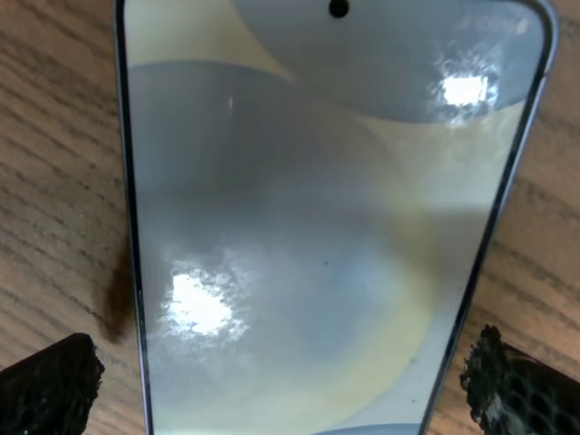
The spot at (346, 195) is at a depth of 3.0 inches.
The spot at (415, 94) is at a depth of 2.7 inches.
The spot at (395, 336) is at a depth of 3.5 inches.
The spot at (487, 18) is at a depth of 2.6 inches.
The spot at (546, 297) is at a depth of 3.9 inches.
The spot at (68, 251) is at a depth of 3.6 inches.
